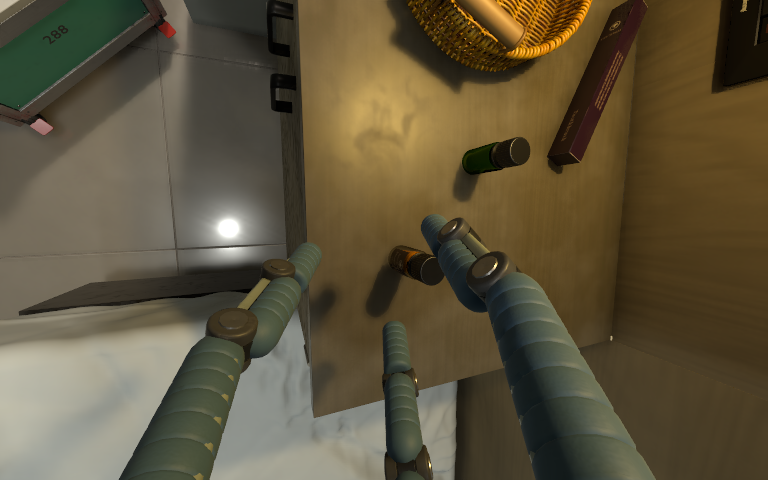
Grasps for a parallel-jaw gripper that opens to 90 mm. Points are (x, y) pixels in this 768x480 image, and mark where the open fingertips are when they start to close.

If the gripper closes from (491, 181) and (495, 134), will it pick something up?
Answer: Yes

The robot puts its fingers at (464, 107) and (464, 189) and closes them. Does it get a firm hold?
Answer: No

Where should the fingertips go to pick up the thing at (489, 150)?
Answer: [[488, 131], [495, 182]]

